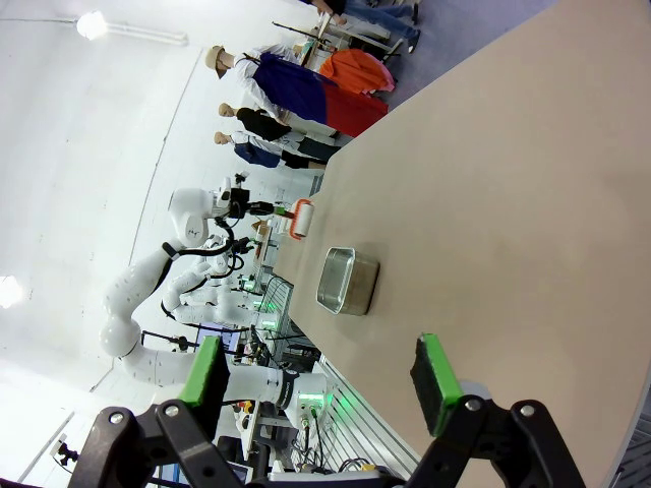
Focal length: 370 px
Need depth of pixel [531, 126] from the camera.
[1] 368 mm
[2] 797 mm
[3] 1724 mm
[1]
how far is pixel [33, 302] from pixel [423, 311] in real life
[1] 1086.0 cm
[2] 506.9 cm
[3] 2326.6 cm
[2]
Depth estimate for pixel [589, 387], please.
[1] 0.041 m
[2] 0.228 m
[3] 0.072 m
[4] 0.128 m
[2]
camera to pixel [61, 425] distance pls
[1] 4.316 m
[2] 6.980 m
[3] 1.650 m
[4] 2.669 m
[4]
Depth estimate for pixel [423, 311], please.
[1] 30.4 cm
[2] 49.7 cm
[2]
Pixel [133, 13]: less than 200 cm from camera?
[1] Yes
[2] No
[2]
